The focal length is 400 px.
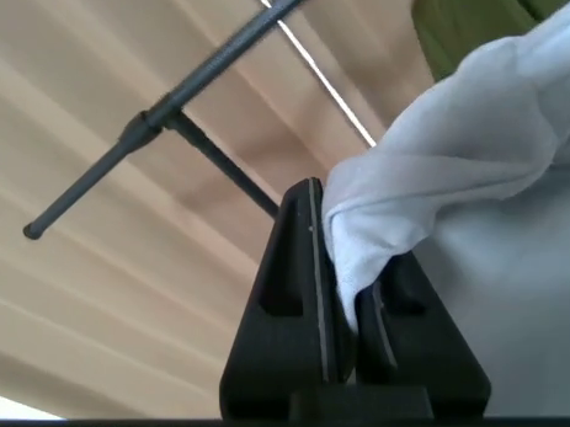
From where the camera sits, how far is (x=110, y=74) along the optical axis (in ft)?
1.958

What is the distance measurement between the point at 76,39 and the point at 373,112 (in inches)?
17.83

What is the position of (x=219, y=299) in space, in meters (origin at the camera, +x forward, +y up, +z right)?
(0.978, -0.208, -0.158)

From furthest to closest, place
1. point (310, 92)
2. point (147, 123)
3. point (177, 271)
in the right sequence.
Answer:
point (177, 271) > point (310, 92) > point (147, 123)

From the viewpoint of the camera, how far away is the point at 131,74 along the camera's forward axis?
59.8cm

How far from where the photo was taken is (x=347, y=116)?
648mm

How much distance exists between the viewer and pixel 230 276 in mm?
916

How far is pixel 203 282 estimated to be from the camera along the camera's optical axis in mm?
933

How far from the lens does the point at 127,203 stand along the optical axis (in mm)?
770

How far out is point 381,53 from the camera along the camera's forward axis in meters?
0.587

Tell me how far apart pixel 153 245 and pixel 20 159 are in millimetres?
284

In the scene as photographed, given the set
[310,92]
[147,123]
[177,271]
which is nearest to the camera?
[147,123]

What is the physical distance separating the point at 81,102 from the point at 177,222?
10.85 inches

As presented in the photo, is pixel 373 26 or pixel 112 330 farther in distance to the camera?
pixel 112 330

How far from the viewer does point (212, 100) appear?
0.631m

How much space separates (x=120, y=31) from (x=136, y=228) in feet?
1.271

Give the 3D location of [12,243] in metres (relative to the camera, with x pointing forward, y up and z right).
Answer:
(0.850, -0.062, -0.571)

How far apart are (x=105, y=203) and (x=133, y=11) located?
0.365 m

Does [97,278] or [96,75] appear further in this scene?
[97,278]

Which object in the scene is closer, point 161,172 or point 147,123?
point 147,123

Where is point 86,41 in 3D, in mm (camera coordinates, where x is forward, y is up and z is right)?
(566, 244, -279)

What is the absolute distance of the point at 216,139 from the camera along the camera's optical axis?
67.3 centimetres

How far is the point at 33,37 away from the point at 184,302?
632 mm
